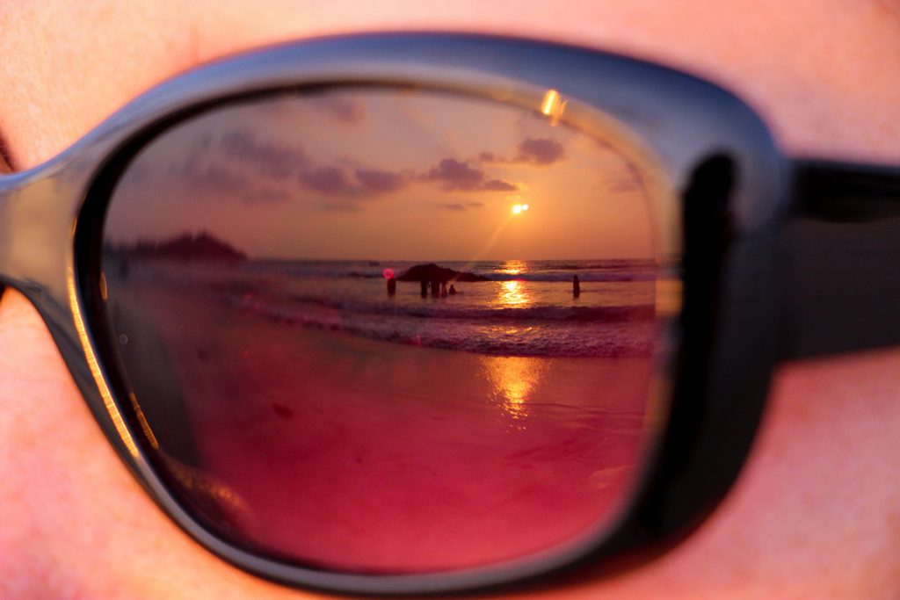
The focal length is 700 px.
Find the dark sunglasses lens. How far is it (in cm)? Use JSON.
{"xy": [386, 327], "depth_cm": 7.1}
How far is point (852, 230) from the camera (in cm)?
5.6
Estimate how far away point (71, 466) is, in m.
0.072
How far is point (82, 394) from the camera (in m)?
0.073
